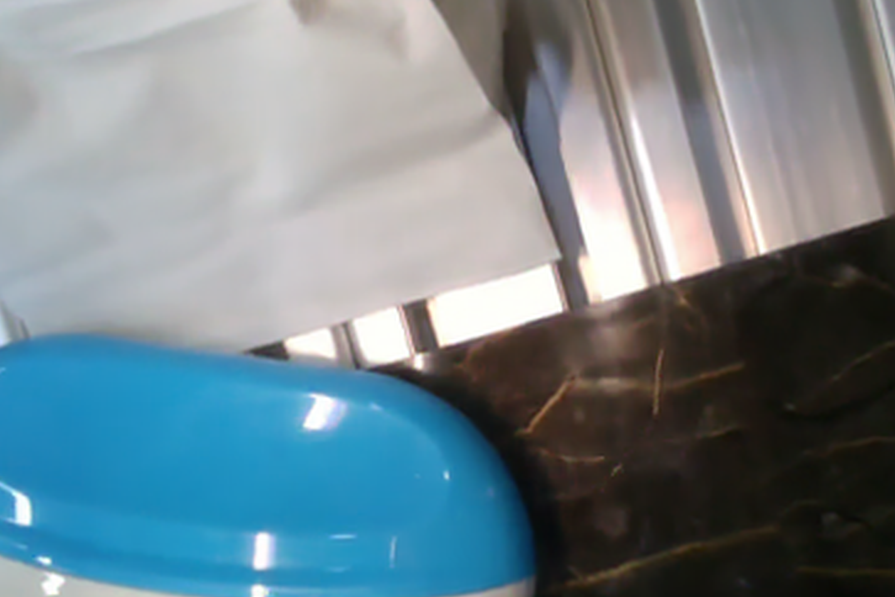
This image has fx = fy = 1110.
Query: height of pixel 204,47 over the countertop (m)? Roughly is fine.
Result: 0.05 metres
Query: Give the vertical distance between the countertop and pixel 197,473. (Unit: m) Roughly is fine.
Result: 0.03 metres
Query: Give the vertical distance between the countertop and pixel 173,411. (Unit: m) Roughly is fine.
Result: 0.02 metres
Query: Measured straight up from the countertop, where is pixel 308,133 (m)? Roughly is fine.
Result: 0.03 metres
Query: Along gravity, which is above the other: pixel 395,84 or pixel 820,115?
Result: pixel 395,84
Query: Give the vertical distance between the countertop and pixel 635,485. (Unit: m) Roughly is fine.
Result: 0.00 metres
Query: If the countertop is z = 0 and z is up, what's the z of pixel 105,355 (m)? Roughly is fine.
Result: 0.02 metres
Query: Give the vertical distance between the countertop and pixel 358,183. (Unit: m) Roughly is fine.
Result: 0.02 metres
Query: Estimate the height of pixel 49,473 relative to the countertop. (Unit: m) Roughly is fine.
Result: 0.03 metres
